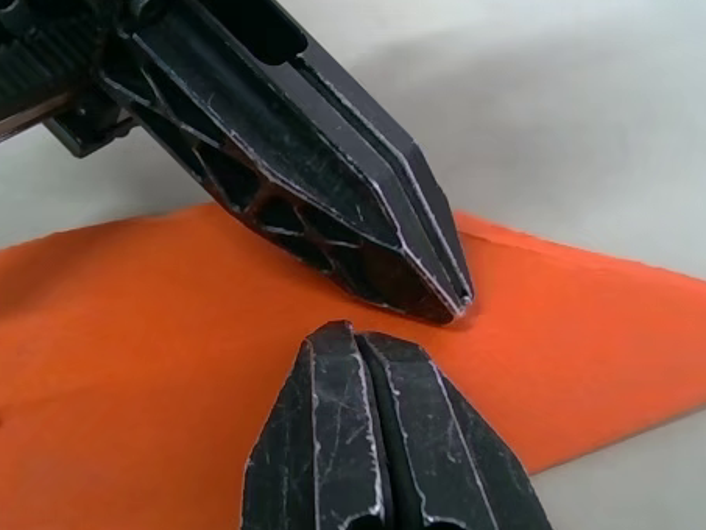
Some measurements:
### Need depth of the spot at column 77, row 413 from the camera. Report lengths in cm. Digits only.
9.4

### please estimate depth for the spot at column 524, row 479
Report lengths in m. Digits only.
0.067

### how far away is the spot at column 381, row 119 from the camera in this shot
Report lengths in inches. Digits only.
4.2

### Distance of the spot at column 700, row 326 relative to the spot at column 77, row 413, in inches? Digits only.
4.3

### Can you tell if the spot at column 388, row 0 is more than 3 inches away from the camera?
yes

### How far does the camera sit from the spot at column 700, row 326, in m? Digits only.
0.111

